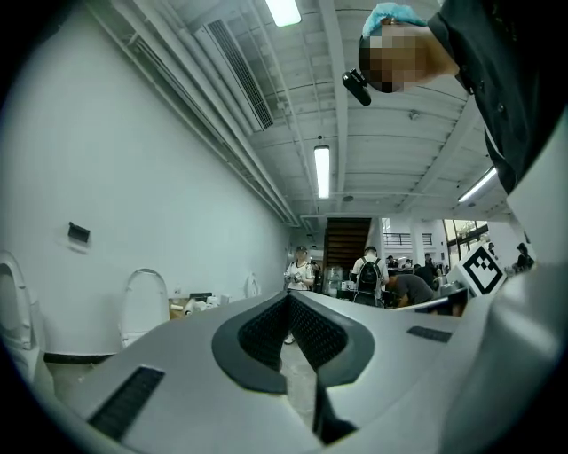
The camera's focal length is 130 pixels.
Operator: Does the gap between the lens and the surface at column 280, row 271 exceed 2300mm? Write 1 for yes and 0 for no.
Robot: 1
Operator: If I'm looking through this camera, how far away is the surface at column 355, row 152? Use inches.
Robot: approximately 67.9in
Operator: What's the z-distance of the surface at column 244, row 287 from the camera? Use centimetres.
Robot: approximately 222.8cm
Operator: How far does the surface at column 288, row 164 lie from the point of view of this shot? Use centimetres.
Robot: approximately 220.8cm
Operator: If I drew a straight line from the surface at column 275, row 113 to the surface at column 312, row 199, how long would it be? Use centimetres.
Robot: approximately 207.9cm
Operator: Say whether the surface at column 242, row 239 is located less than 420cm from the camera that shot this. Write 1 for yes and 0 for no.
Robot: 1
